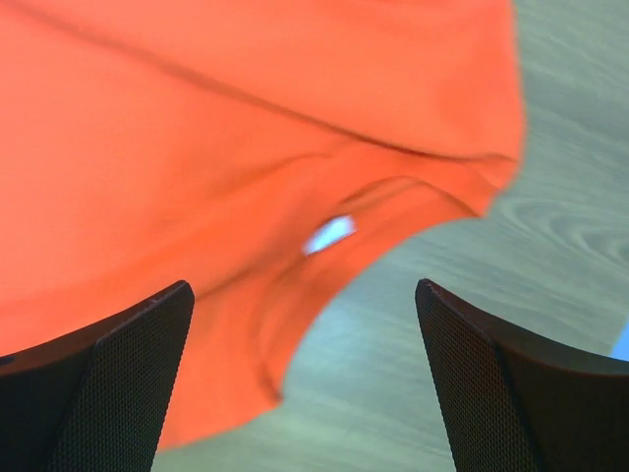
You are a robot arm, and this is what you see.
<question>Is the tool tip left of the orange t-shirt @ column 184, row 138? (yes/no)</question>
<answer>no</answer>
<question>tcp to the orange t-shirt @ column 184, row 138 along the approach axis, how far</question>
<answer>10.3 cm</answer>
